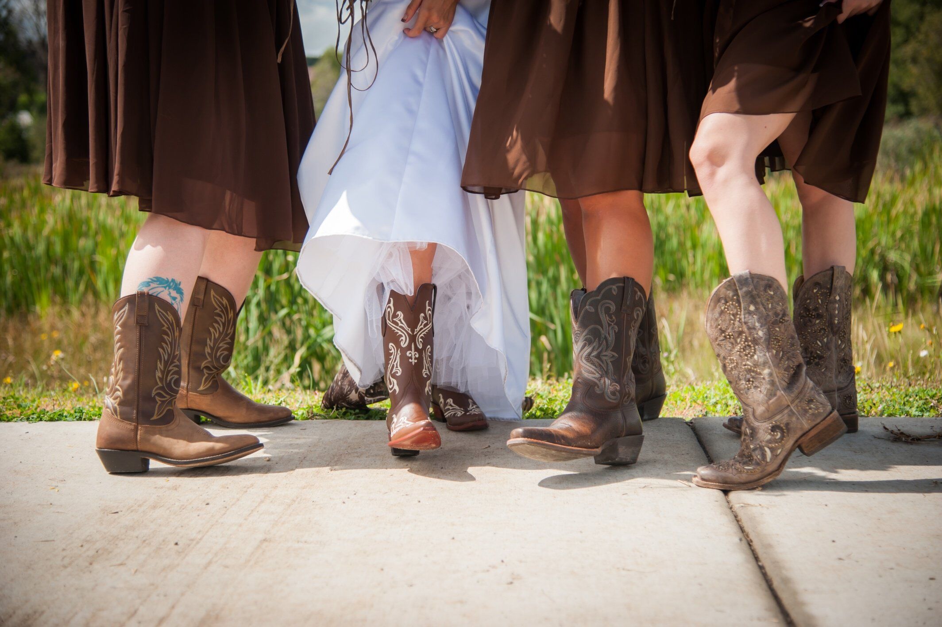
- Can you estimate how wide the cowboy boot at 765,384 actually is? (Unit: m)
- approximately 0.12 m
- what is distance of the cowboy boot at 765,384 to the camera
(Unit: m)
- approximately 1.68 m
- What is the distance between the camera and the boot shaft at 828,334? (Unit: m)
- approximately 1.94 m
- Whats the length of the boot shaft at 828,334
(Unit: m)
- approximately 0.26 m
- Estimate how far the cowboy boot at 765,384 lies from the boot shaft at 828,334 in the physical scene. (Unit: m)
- approximately 0.32 m
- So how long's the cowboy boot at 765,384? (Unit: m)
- approximately 0.33 m
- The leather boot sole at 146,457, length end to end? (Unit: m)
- approximately 0.28 m
